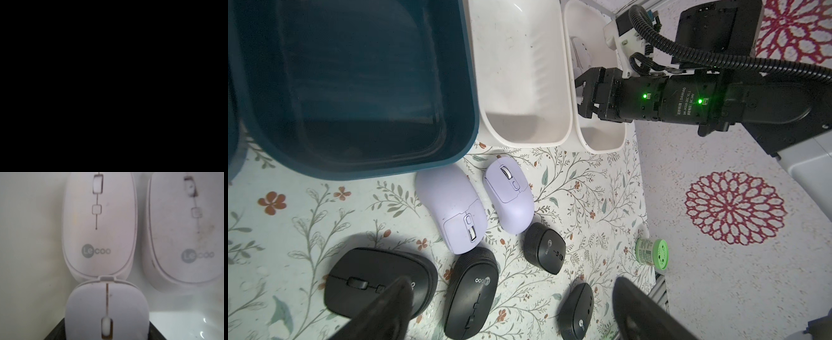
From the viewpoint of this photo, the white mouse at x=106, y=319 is 0.067 m away.
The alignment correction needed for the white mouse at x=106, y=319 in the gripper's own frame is 0.001 m to the right and 0.029 m up.
